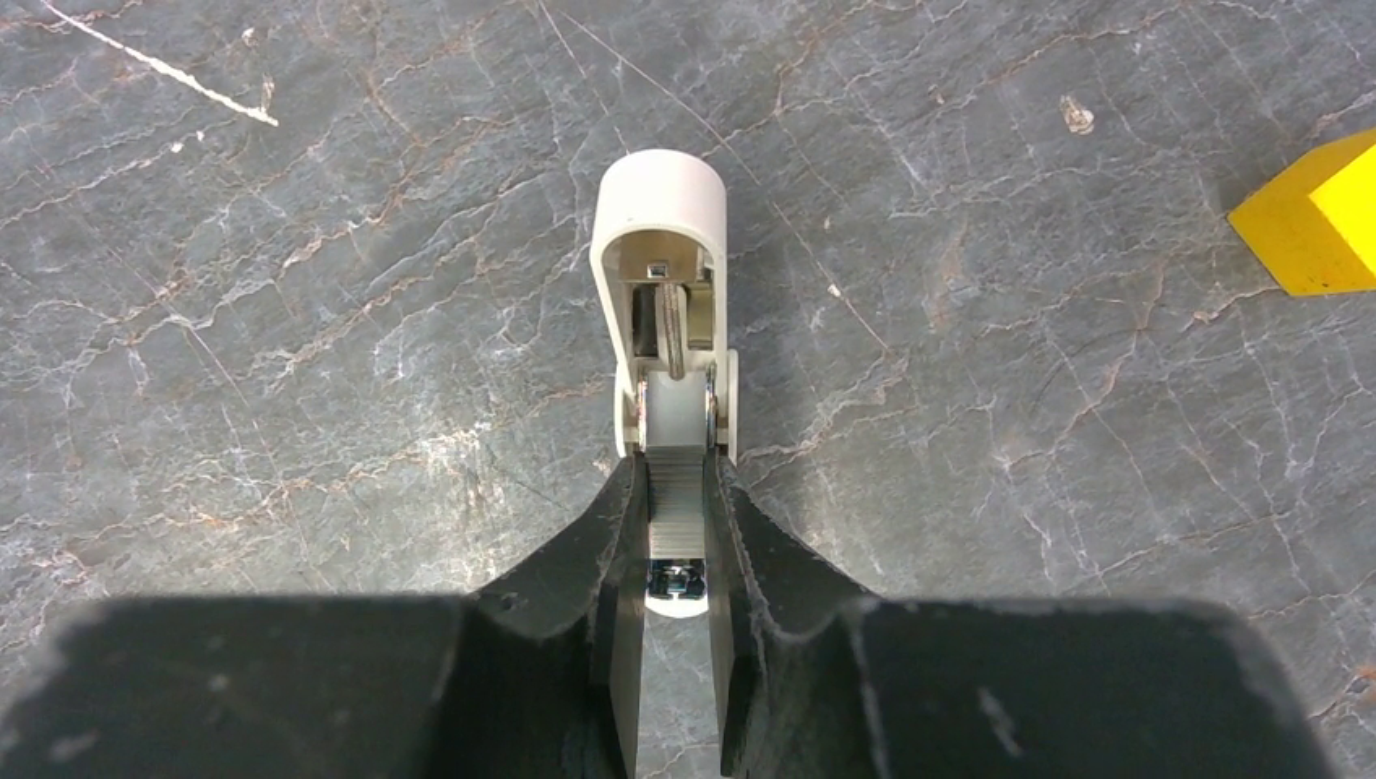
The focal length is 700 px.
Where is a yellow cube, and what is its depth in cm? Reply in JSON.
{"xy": [1316, 219], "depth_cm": 14.5}
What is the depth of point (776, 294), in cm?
17.4
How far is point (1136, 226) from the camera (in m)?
0.168
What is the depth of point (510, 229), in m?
0.177
